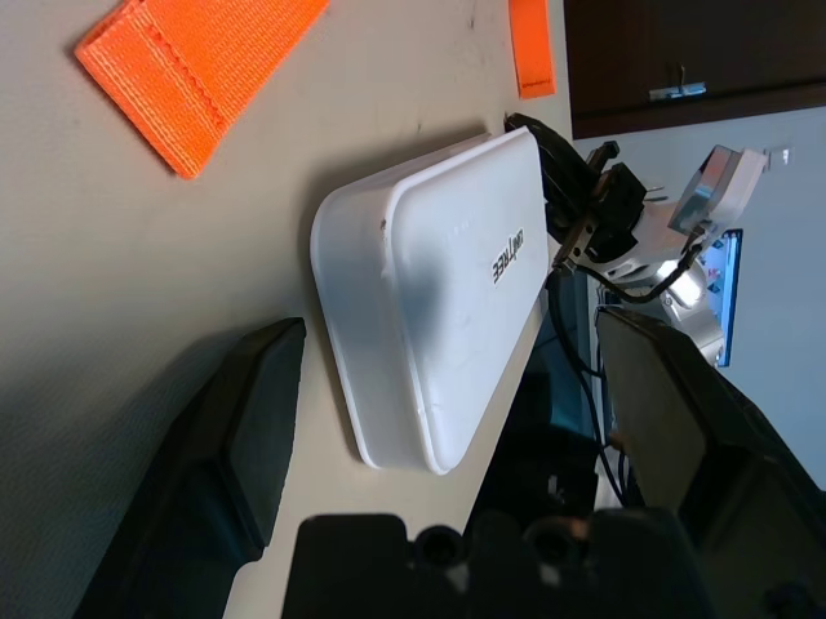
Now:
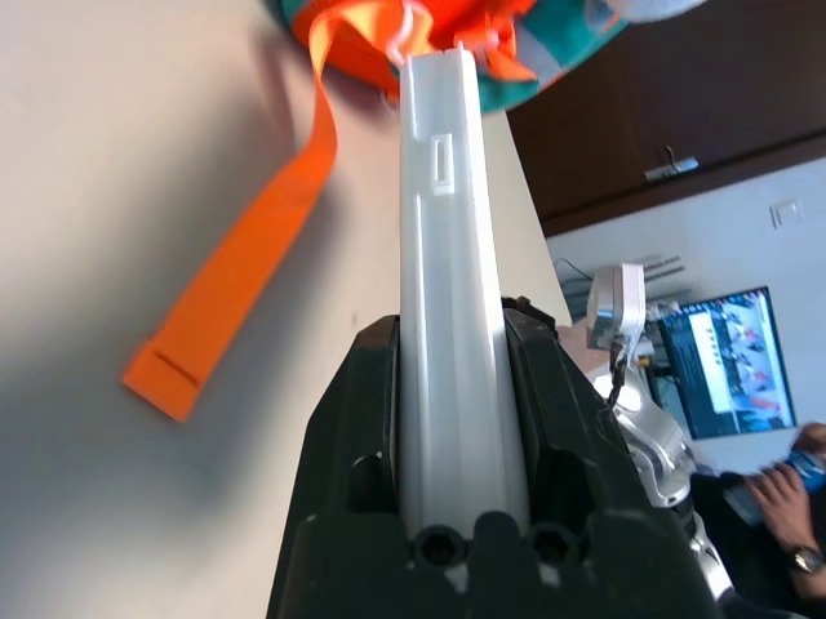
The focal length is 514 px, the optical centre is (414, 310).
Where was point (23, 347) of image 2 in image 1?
out of view
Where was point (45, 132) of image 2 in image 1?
out of view
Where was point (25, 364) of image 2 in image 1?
out of view
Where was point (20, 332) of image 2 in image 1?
out of view
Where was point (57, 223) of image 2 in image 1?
out of view
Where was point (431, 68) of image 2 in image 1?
out of view
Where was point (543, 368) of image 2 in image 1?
on the gripper
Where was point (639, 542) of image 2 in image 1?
on the gripper
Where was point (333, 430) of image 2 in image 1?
on the gripper
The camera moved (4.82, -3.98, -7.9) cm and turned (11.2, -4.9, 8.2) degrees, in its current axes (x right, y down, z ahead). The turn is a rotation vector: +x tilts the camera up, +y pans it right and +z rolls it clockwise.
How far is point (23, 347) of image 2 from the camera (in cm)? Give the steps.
In image 1: out of view, so can't triangulate
Estimated depth: about 14.8 cm
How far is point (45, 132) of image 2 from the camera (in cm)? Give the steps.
In image 1: out of view, so can't triangulate
Estimated depth: about 16.5 cm
